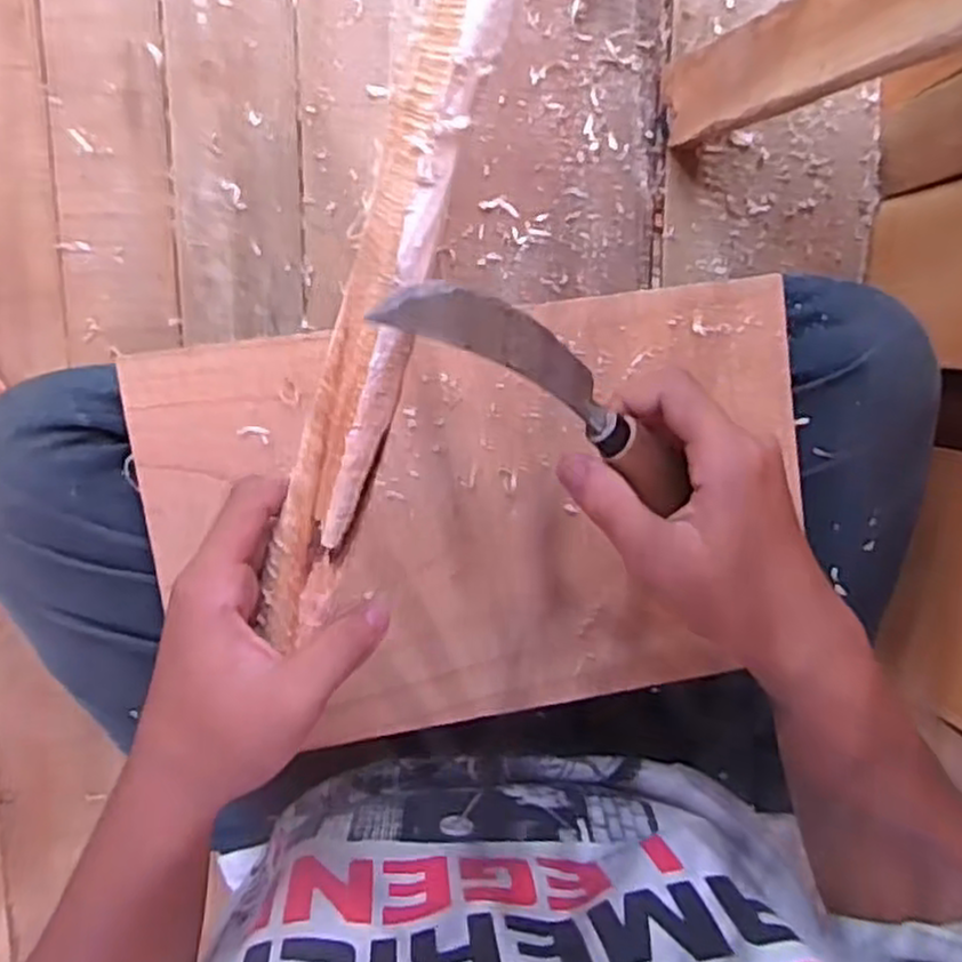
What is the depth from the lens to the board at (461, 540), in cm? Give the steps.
Edges: (151, 553), (800, 472)
Real span across the line of sight ~ 32.9 cm
Span in the image = sqrt((800 - 151)**2 + (553 - 472)**2) = 654 px
Focal length ~ 860 px
Distance from the camera = focal length * real span / span in the image = 860 * 32.9 / 654 = 43.3 cm
